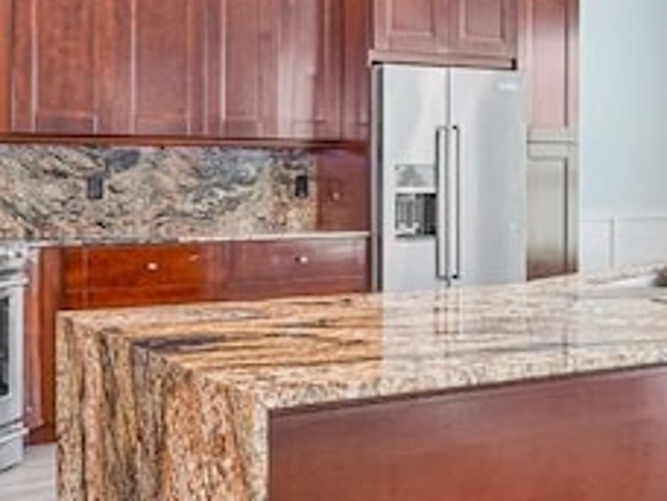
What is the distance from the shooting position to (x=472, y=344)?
1805 millimetres

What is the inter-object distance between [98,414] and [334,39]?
3.87 m

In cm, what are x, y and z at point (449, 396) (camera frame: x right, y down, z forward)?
(19, 24, 173)

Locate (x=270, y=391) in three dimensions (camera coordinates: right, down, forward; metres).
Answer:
(-0.08, 0.19, 1.45)

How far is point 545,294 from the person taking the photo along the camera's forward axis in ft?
8.46

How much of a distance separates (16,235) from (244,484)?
3952 mm

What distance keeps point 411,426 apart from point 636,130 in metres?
5.65

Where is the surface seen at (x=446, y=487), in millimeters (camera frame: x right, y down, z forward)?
(188, 386, 1734)

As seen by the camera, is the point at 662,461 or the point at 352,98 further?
the point at 352,98

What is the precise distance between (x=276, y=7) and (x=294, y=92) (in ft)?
1.46

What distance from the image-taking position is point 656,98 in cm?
697

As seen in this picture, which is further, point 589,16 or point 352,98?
point 589,16

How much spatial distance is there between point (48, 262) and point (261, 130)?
1311 mm

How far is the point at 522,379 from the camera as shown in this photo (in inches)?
65.8

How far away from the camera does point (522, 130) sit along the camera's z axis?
5.70 metres

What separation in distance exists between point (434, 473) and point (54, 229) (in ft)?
12.8

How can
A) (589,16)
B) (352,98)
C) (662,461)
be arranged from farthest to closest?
(589,16) > (352,98) > (662,461)

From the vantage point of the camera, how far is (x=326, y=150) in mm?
5799

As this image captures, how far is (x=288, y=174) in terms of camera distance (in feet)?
19.2

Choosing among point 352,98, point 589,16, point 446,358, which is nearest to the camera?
point 446,358

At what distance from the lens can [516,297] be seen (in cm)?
252

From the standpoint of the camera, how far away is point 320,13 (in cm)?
554
